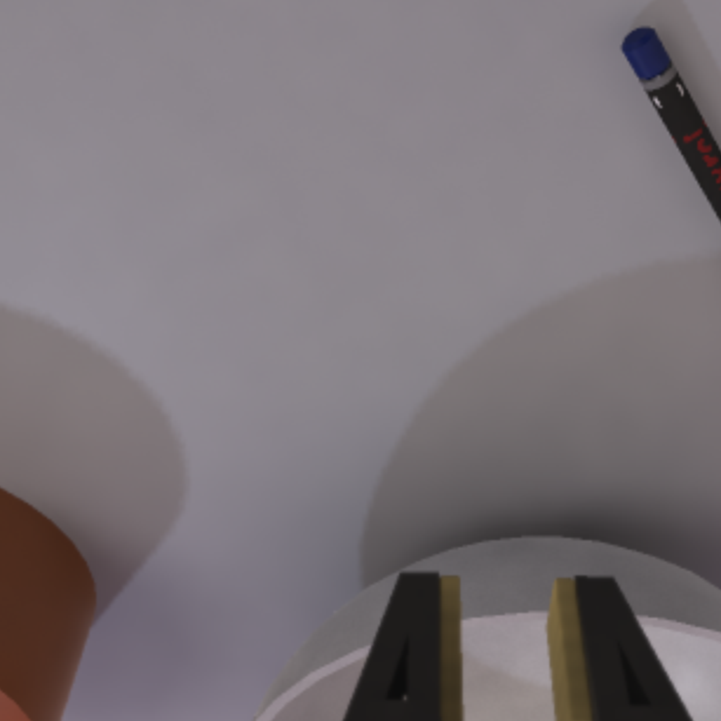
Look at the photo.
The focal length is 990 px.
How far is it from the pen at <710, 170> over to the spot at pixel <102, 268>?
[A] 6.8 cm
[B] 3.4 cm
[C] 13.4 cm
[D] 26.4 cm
C

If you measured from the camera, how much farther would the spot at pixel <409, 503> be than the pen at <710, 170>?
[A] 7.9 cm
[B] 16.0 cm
A

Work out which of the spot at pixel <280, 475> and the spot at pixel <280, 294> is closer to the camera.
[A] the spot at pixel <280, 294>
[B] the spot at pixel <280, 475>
A

